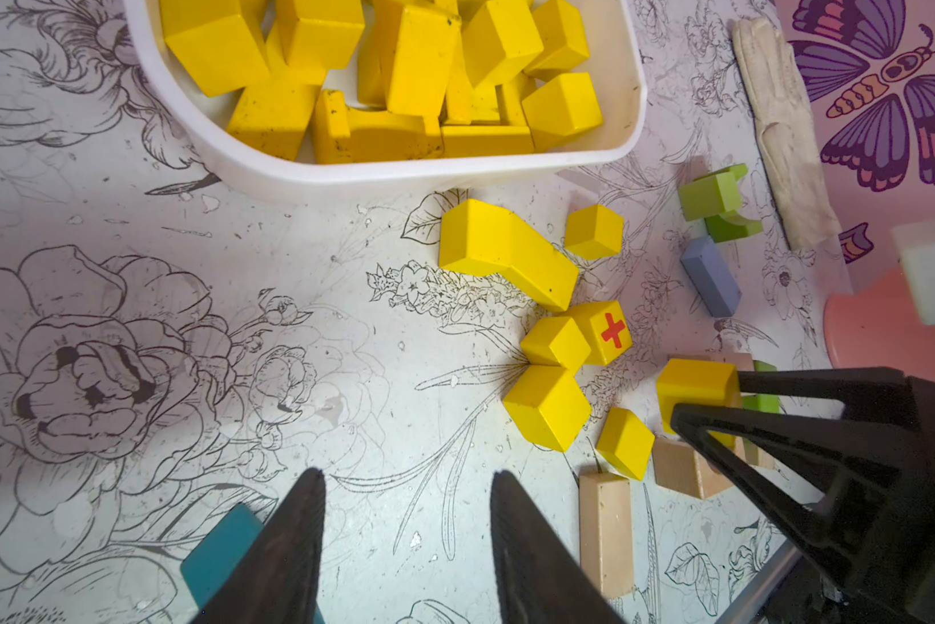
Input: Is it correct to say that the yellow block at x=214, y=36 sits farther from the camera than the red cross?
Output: no
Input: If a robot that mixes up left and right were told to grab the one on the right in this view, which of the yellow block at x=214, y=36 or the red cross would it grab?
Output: the yellow block
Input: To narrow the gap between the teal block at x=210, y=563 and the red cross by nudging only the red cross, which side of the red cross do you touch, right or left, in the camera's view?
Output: right
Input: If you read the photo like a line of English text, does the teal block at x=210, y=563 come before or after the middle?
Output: before
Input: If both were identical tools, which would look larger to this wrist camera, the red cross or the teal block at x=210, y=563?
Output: the teal block
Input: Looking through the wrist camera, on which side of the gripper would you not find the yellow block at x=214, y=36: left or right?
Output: right
